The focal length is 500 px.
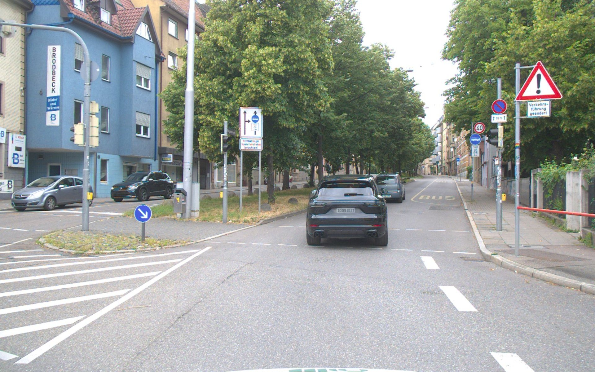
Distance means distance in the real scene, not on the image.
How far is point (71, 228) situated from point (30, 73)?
18.4m

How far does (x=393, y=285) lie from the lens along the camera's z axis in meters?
7.65

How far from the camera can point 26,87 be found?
29360 millimetres

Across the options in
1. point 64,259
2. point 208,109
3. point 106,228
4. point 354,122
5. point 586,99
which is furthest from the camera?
point 354,122

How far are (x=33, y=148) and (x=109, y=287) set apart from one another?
85.2 ft

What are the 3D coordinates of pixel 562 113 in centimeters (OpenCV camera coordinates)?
(1170, -297, 2251)

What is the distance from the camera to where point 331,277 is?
26.9 ft

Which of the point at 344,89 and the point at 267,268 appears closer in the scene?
the point at 267,268

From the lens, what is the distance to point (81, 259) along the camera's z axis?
33.3ft

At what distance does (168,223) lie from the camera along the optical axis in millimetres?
16996

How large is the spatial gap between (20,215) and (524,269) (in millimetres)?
18664

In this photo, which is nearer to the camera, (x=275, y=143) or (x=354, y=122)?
(x=275, y=143)

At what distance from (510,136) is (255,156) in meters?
12.7

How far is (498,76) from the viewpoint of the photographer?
2586 centimetres

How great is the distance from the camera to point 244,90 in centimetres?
1991

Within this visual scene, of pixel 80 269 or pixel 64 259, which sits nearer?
pixel 80 269

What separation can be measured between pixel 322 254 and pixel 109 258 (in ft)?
14.6

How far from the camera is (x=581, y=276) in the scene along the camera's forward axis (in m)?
7.82

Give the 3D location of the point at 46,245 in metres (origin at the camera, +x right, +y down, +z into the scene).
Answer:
(-6.17, 1.44, 12.09)

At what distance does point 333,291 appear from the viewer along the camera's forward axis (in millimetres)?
7214

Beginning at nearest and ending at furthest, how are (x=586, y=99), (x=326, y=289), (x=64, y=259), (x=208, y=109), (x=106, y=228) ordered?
(x=326, y=289), (x=64, y=259), (x=106, y=228), (x=208, y=109), (x=586, y=99)

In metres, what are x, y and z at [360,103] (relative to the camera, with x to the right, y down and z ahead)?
(3.28, -4.28, 28.31)

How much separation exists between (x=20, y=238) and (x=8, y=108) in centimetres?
1798
